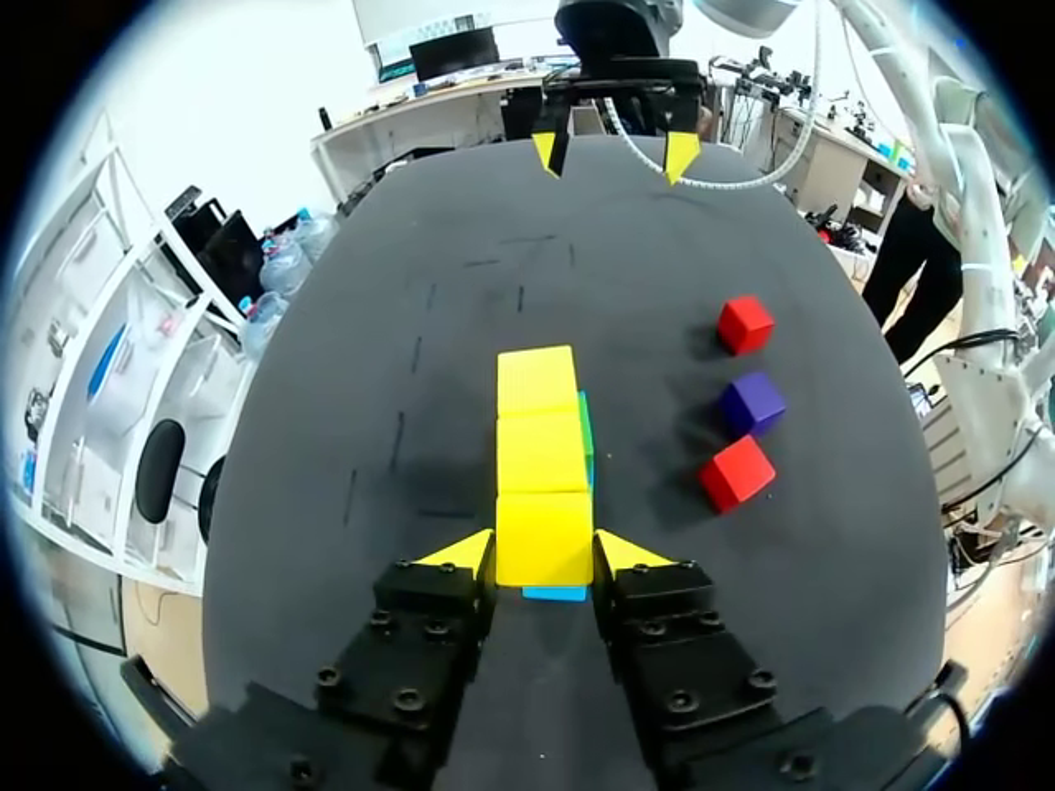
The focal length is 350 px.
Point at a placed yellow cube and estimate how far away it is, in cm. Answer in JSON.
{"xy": [539, 445], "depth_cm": 11.3}
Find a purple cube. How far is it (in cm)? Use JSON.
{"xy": [752, 404], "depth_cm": 18.2}
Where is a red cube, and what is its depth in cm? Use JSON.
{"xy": [745, 322], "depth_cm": 21.3}
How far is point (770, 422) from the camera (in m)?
0.189
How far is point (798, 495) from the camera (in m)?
0.179
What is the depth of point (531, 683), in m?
0.146
